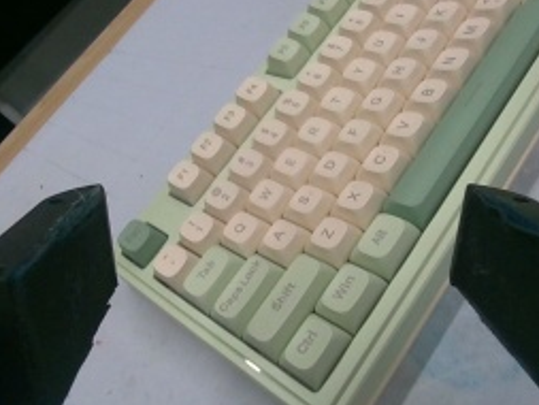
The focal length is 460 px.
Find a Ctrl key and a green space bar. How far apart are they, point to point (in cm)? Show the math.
Ctrl key: pixel (312, 354), depth ≈ 15.8 cm
Green space bar: pixel (418, 195), depth ≈ 17.2 cm
Gap in the image plane ≈ 7.0 cm
Depth gap = 17.2 - 15.8 = 1.4 cm
Total distance = √(gap in the image plane² + depth gap²) = √(7.0² + 1.4²) = 7.1 cm
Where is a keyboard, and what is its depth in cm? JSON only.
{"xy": [286, 244], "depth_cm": 18.5}
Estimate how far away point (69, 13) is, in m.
1.548
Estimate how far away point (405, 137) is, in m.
0.186
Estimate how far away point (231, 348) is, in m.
0.180
